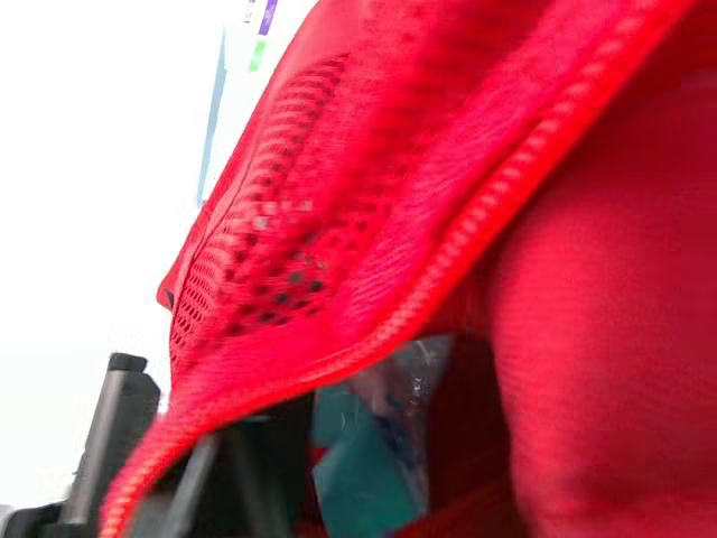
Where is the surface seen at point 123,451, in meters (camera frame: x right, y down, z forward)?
(-0.063, 0.048, 0.114)

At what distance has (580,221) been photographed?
61 mm

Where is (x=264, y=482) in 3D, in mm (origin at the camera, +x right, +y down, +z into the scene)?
(-13, 29, 60)

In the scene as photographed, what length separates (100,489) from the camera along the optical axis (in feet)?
0.352

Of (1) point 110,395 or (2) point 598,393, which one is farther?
(1) point 110,395

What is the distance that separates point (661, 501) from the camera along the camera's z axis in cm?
5.2

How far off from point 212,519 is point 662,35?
0.081 m

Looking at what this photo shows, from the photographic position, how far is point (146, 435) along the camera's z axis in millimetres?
120

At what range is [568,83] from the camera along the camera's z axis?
0.175ft

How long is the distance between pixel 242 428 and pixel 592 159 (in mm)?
62

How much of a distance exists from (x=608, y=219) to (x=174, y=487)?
0.075 m

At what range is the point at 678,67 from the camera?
0.055m

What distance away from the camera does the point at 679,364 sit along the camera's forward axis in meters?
0.054

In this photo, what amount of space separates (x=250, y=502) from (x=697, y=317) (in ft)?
0.204

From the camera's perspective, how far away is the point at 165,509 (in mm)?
65

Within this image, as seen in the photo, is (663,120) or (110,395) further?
(110,395)

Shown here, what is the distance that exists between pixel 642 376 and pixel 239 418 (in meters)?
0.055

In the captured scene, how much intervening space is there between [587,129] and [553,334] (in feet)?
0.091

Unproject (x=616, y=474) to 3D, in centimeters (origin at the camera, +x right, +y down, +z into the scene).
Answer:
(3.3, 2.6, 5.6)

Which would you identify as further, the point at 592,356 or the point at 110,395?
the point at 110,395

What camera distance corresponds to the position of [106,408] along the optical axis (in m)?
0.117
